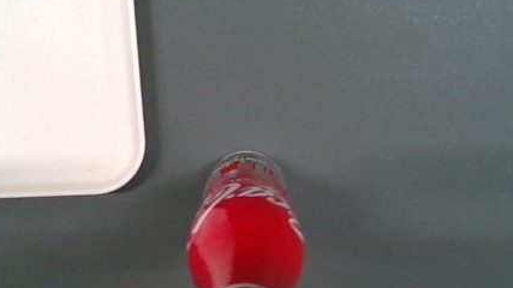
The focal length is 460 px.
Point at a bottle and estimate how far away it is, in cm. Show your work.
Position in the image: (248, 243)
Opposite edges: (191, 275), (300, 275)
Apparent size = 300 − 191 = 109 px
True size ≈ 4.1 cm
Distance = focal length × true size / apparent size = 460 × 4.1 / 109 = 17.3 cm
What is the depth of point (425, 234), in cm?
31.3
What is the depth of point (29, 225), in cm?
30.5
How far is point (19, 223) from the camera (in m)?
0.305
